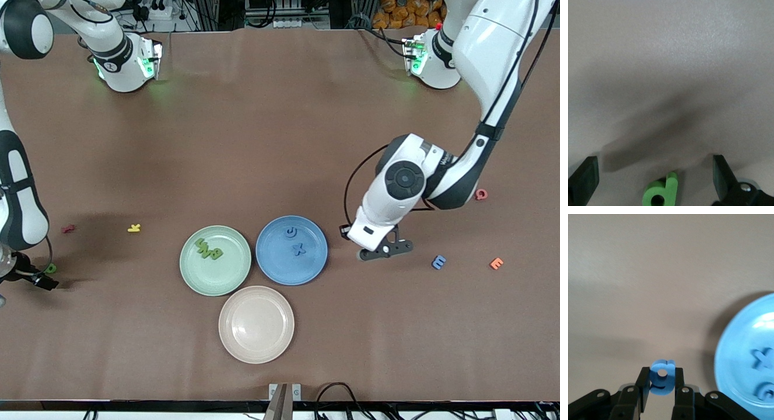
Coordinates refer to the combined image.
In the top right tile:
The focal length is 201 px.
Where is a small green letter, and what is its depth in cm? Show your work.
Pixel: (660, 194)
Opposite edges: (645, 190), (676, 190)
Span in pixels = 676 - 645 = 31 px
True span ~ 2.3 cm
Depth = focal length * true span / span in pixels = 201 * 2.3 / 31 = 14.9 cm
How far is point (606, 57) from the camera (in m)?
0.147
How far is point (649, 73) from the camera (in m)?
0.147
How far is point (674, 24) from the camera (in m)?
0.143
